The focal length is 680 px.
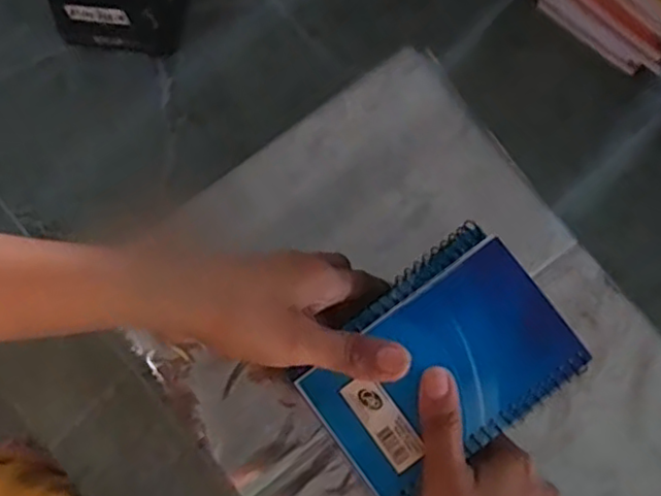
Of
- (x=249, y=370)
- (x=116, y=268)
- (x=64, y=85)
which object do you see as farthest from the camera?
(x=64, y=85)

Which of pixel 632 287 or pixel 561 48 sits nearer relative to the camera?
pixel 632 287

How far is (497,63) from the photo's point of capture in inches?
18.16

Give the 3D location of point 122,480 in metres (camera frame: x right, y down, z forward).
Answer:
(-0.121, 0.134, 0.396)

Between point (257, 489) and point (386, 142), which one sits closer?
point (257, 489)

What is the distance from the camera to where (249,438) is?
404 millimetres

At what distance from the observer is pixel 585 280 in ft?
1.388

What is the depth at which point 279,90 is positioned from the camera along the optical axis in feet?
1.473

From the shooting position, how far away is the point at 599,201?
43.5cm

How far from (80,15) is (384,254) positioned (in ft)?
0.791

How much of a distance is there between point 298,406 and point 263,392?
0.90 inches

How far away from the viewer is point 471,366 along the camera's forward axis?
0.349 meters

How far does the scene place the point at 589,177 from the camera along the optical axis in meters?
0.441

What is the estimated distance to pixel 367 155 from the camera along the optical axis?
43.4cm

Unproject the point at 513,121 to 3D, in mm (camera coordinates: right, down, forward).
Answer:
(123, -85, 454)

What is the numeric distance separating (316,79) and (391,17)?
0.234ft

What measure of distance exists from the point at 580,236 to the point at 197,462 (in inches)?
10.73

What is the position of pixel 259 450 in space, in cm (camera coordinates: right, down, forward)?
(-4.2, 11.9, 40.3)

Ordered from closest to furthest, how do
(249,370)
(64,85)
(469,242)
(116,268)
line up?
(116,268) → (469,242) → (249,370) → (64,85)

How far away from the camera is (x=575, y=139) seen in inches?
17.72

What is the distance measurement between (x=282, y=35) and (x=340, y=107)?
0.237 feet

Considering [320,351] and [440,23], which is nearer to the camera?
[320,351]

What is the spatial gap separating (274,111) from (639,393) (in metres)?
0.286
